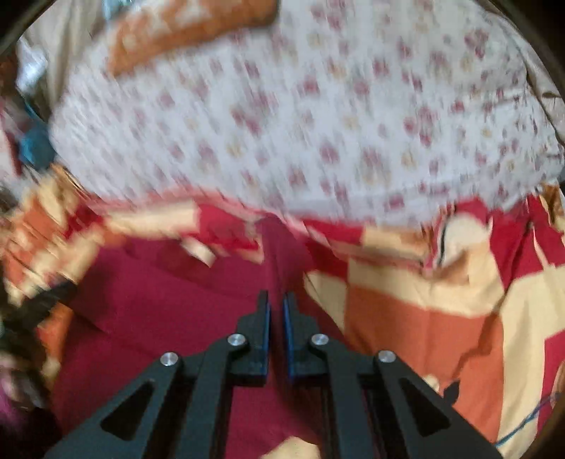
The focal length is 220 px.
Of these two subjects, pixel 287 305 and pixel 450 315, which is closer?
pixel 287 305

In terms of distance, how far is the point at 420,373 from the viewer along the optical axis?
6.53 inches

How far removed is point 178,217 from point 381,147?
35.0cm

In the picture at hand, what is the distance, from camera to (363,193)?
0.283 m

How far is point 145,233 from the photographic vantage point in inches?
14.51

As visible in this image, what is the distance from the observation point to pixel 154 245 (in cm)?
31.4

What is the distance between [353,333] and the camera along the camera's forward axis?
21.3 centimetres

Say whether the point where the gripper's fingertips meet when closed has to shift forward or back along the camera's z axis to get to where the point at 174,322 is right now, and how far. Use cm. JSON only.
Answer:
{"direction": "forward", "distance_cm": 9.4}

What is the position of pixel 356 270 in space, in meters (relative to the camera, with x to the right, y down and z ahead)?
(0.115, 0.040, 0.281)

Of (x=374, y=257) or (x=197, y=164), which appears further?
(x=197, y=164)

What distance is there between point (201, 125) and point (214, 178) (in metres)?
0.095

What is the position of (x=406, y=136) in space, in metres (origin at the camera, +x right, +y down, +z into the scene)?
(0.193, -0.152, 0.242)

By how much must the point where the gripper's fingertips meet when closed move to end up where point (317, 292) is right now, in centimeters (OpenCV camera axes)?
(5.4, 2.7, 12.9)

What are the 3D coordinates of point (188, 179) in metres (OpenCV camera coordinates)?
(-0.147, -0.108, 0.346)

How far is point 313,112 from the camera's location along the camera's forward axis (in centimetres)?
26.8

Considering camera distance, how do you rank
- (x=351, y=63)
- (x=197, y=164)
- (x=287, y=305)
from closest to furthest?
(x=287, y=305) < (x=351, y=63) < (x=197, y=164)

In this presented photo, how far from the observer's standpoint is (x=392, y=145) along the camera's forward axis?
0.826 ft

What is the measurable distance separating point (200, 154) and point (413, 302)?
39.0cm

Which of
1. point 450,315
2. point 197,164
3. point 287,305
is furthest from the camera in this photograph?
point 197,164

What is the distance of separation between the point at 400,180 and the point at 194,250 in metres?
0.314

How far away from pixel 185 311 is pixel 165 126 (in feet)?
1.041

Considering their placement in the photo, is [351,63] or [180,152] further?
[180,152]

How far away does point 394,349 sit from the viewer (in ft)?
0.634

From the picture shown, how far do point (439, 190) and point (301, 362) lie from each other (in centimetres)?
31.5

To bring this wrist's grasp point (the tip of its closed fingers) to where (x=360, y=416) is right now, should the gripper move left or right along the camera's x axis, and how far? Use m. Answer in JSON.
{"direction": "right", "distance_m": 0.022}

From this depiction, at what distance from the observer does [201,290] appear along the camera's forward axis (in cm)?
25.7

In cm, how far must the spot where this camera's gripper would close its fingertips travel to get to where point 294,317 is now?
3.5
